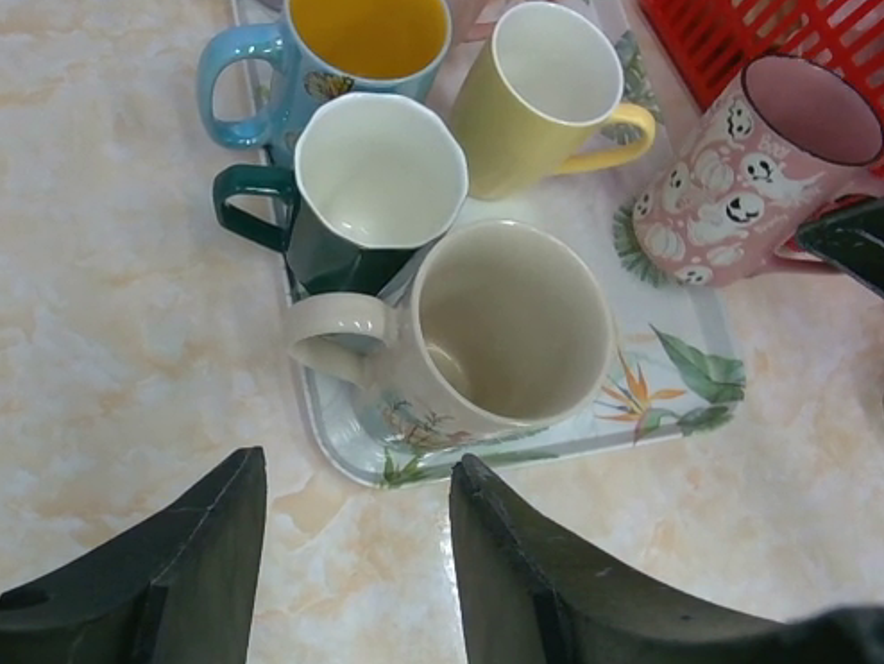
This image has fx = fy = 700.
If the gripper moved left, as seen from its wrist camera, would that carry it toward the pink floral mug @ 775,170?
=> No
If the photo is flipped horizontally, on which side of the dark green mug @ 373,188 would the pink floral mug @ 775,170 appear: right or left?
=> Left
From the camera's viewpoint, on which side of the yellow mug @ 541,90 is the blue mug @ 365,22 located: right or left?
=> Left
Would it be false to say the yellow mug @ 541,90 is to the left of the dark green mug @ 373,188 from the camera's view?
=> Yes
